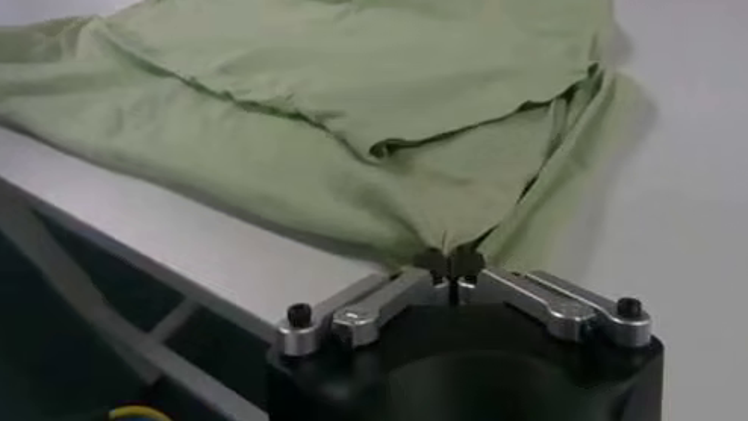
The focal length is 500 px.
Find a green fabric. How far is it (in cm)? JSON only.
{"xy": [361, 112], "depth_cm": 32.0}
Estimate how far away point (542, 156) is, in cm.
27.9
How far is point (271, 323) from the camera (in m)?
0.23
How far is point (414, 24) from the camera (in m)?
0.43
